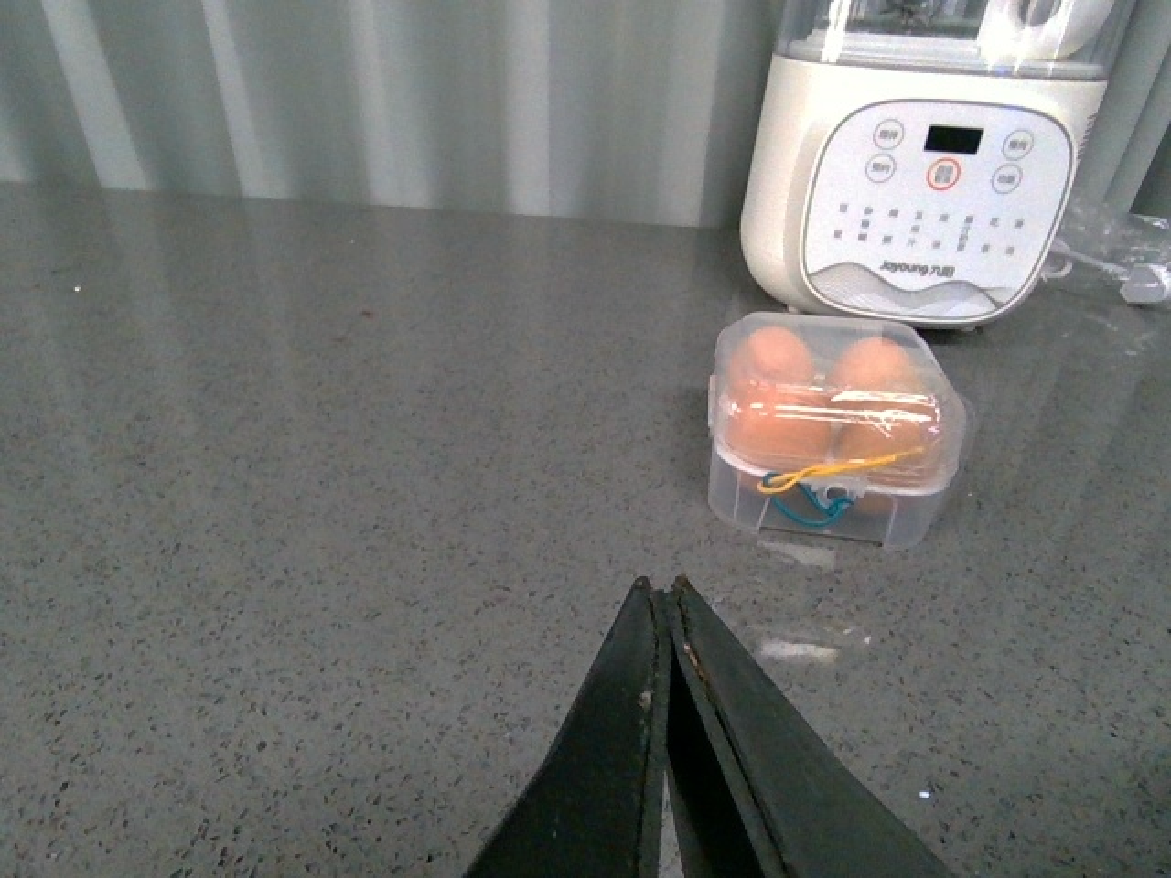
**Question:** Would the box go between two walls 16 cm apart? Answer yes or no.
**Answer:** Yes.

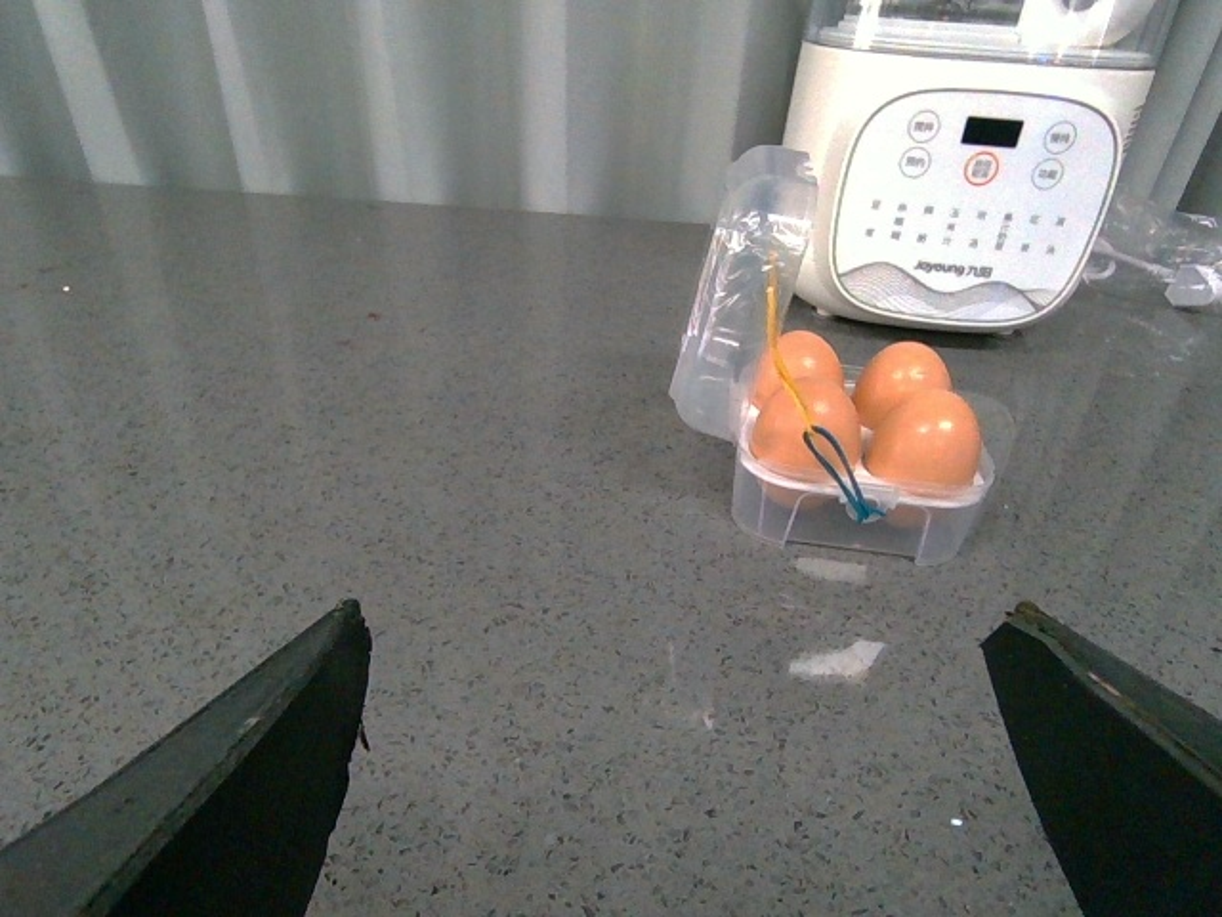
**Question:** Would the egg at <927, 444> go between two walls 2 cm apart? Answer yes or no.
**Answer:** No.

